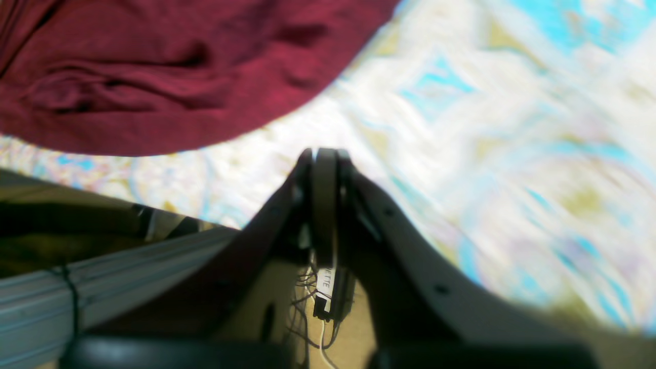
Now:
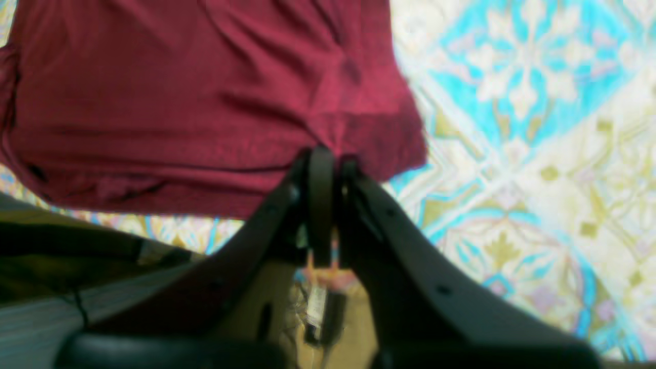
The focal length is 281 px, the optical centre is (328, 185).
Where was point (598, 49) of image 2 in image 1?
out of view
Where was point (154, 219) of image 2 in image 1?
[139, 180]
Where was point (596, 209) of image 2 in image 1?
out of view
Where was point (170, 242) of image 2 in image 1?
[160, 206]
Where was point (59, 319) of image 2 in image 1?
[45, 293]
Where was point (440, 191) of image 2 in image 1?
[493, 126]
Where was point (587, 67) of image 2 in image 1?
out of view
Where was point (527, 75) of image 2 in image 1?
out of view
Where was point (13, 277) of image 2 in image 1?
[17, 255]
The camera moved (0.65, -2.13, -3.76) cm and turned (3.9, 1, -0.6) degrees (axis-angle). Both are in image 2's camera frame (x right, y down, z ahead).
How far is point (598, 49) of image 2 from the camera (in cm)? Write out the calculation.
In image 1: out of view, so can't triangulate
Estimated depth ≈ 14.1 cm
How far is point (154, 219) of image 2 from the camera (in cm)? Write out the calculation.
In image 1: (139, 180)
Lens distortion: small
Corrected for the turn = (139, 180) rotated by (-3.9, -1, 0.6) degrees = (132, 197)
Shift in x = 132 − 154 = -22 px
Pixels from centre = 132 − 328 = -196 px
Depth = (focal length × move right − pixels from centre × move ahead) ÷ shift = (281 × 0.65 − (-196) × (-3.76)) ÷ (-22) = (182.65 − 736.96) ÷ (-22) = -554.31 ÷ (-22) = 25.2 cm
